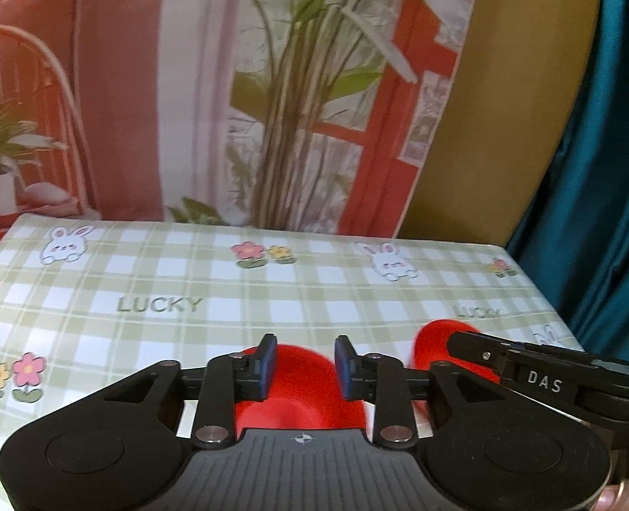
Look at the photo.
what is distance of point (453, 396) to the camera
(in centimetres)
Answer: It's about 7.0 cm away.
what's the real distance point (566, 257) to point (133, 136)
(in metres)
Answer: Best guess: 0.793 m.
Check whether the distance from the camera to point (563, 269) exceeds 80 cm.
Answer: no
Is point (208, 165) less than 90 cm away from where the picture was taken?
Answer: yes
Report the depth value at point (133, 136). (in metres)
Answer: About 0.329 m.
